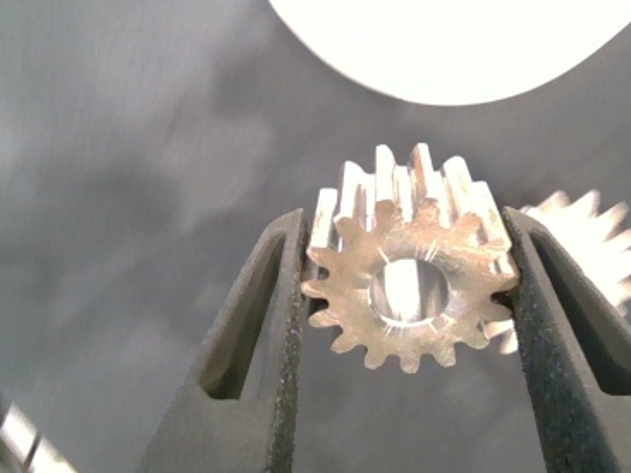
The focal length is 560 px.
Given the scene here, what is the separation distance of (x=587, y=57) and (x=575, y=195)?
1.77 inches

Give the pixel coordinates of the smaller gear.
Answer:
[406, 293]

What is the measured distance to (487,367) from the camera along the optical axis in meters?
0.21

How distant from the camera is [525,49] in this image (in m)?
0.17

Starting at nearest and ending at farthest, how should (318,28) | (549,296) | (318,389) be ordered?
(549,296) → (318,28) → (318,389)

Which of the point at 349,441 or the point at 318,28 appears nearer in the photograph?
the point at 318,28

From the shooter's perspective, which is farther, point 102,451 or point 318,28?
point 102,451

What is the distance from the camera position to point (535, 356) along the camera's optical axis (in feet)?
0.31

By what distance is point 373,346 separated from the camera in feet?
0.37

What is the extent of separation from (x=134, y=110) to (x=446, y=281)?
131 mm

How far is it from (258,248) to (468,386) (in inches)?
5.44

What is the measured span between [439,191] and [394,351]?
0.03 meters

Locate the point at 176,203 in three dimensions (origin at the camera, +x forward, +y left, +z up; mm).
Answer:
(199, 48, 11)

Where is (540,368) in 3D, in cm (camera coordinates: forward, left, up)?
(9.1, -3.8, -2.2)

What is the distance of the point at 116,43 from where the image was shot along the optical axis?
0.18m

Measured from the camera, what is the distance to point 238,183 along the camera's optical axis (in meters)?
0.20

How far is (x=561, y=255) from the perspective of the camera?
0.10 meters

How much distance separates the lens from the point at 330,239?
103 mm
